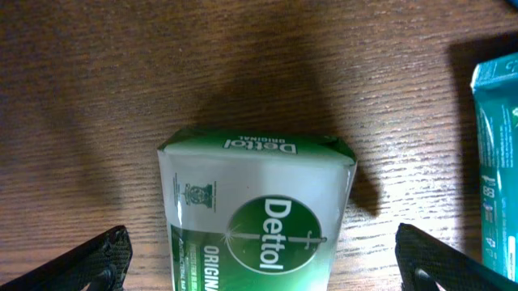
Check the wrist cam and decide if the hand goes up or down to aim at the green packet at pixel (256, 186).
Up in the wrist-cam view.

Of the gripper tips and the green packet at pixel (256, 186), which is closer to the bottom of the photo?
The gripper tips are nearer the bottom of the photo than the green packet at pixel (256, 186).

